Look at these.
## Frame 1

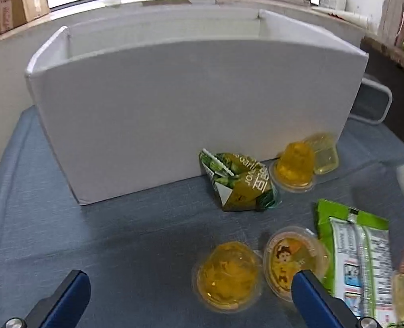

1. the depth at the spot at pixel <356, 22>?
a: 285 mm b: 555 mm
b: 555 mm
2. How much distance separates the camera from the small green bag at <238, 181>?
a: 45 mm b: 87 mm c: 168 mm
c: 168 mm
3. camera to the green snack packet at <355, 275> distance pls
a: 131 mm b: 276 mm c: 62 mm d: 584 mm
a: 131 mm
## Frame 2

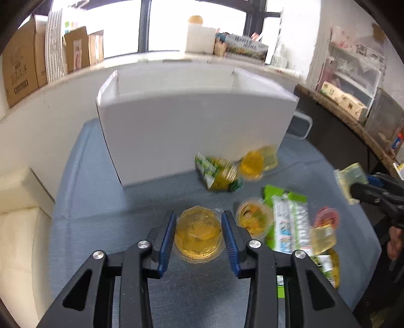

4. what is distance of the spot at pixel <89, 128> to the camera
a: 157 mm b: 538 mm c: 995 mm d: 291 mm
d: 291 mm
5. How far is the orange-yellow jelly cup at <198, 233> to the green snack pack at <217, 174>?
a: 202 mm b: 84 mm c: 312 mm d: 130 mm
b: 84 mm
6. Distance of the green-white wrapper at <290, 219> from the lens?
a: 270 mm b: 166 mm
b: 166 mm
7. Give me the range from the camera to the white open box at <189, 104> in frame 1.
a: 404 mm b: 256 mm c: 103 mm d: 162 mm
d: 162 mm
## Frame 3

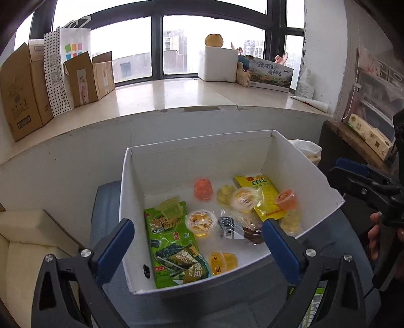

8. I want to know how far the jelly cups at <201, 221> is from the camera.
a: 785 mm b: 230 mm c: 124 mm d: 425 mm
b: 230 mm
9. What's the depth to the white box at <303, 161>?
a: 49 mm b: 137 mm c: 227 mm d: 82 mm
c: 227 mm
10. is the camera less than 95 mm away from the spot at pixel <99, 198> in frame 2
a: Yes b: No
b: No
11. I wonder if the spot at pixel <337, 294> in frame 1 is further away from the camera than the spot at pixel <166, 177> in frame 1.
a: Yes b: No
b: No
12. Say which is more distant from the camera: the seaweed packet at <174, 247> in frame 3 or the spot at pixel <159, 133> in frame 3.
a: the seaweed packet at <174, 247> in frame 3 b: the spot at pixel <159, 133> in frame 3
b: the spot at pixel <159, 133> in frame 3
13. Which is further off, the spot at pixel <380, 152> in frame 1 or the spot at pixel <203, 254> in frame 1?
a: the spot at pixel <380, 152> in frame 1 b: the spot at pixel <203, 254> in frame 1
a: the spot at pixel <380, 152> in frame 1
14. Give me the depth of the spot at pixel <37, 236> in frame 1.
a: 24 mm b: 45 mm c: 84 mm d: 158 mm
d: 158 mm
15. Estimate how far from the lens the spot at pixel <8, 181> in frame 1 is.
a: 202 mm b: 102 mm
a: 202 mm
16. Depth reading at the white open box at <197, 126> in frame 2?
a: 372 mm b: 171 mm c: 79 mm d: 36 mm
b: 171 mm
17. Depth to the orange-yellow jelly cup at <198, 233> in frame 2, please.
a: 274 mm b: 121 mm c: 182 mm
b: 121 mm
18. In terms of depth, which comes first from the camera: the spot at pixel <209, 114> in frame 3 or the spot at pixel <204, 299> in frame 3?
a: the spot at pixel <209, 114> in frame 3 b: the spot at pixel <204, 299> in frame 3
b: the spot at pixel <204, 299> in frame 3
